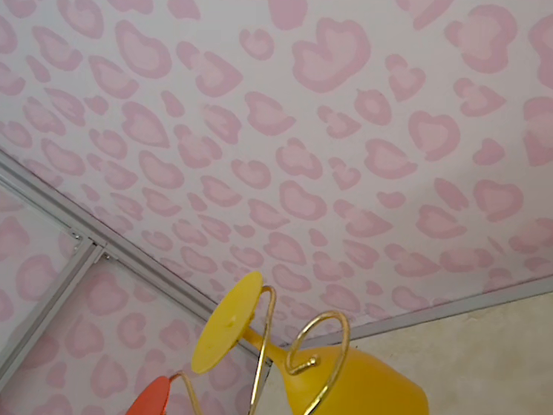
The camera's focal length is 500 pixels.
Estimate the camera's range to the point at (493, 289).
about 65.8 centimetres
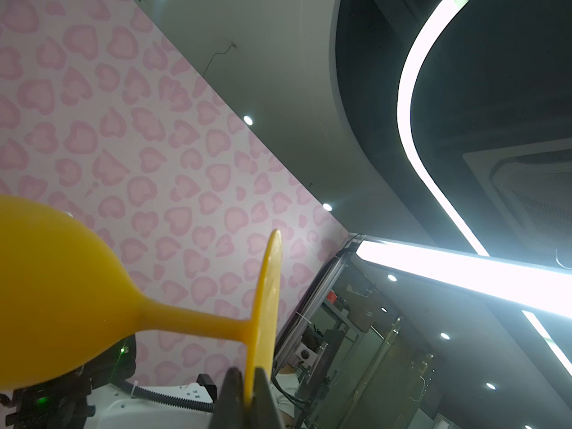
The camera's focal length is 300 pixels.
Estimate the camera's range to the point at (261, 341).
about 9.2 centimetres
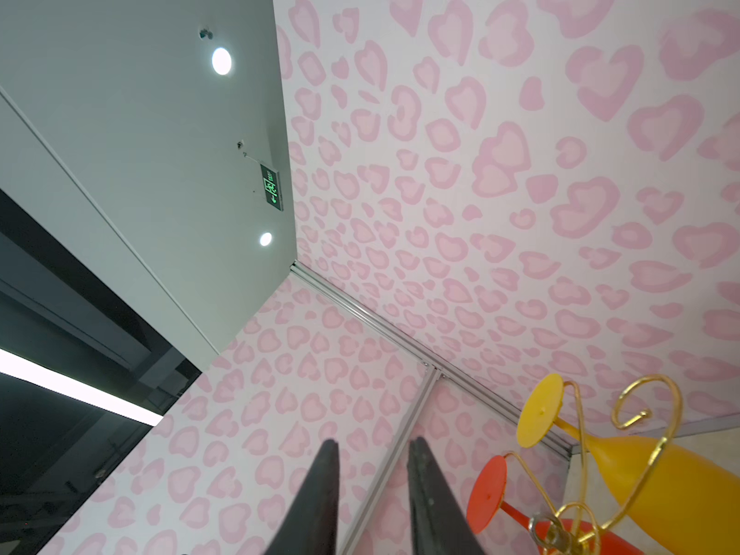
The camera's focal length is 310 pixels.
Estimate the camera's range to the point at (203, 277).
about 230.1 centimetres
